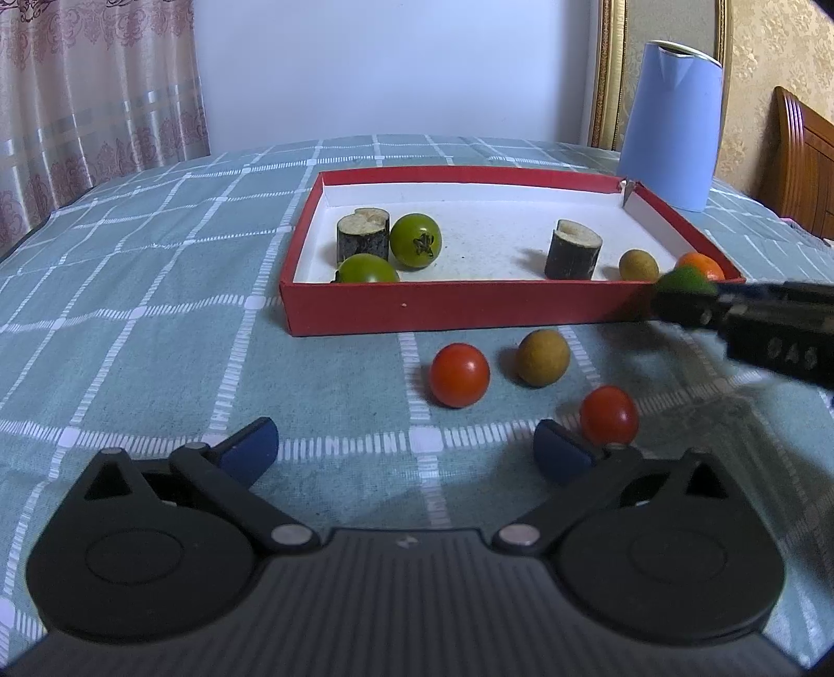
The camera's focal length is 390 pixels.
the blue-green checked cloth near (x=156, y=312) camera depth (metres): 0.218
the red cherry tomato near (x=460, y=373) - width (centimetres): 2.6
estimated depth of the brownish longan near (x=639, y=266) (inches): 8.9
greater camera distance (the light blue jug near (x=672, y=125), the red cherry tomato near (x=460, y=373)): light blue jug
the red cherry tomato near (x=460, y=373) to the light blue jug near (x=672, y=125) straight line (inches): 18.8
